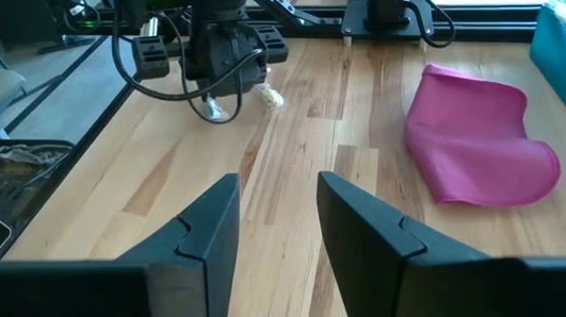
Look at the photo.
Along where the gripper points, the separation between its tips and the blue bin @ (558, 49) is 298 millimeters.
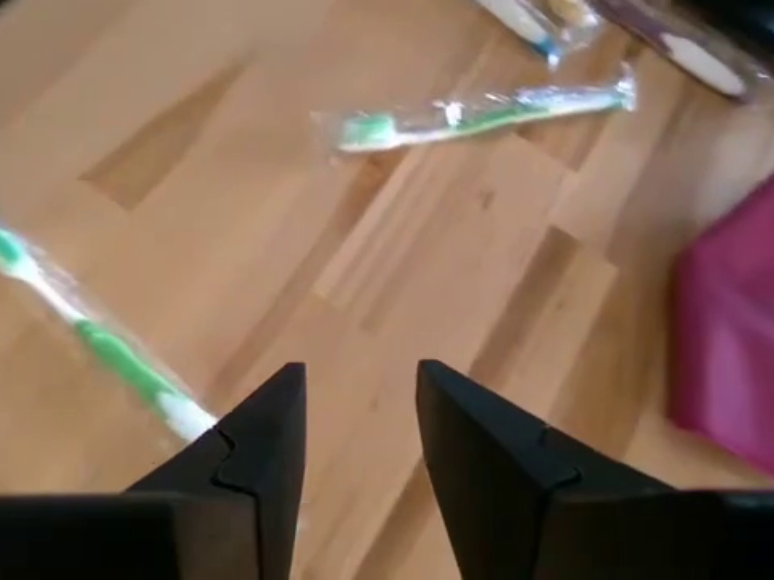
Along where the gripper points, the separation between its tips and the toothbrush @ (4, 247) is 137 millimeters.
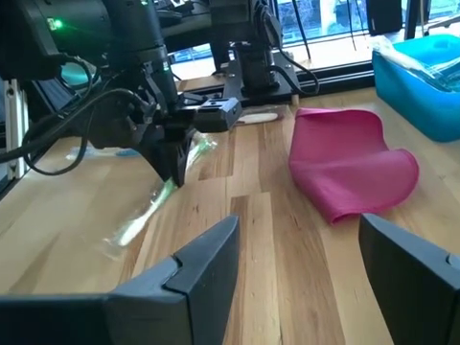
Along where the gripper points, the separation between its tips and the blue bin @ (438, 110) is 252 millimeters.
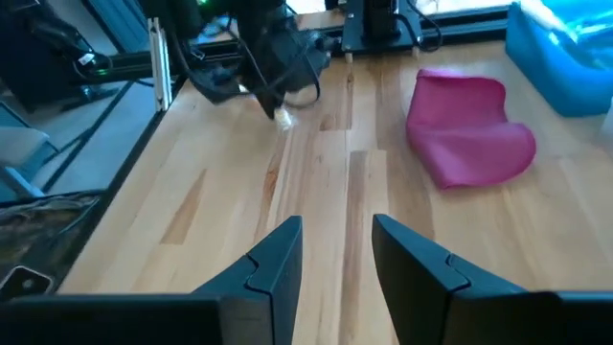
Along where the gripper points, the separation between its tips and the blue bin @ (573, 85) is 248 millimeters.
